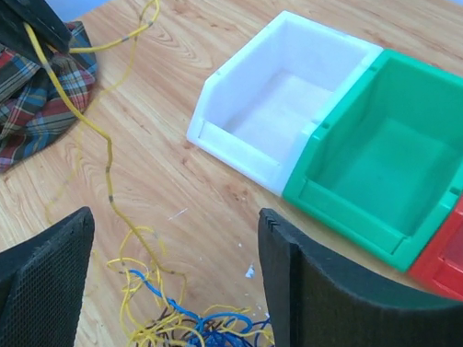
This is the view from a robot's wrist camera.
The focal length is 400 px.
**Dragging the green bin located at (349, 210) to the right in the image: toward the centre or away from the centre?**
Away from the centre

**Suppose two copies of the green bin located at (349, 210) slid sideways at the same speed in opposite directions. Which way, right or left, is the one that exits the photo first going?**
Right

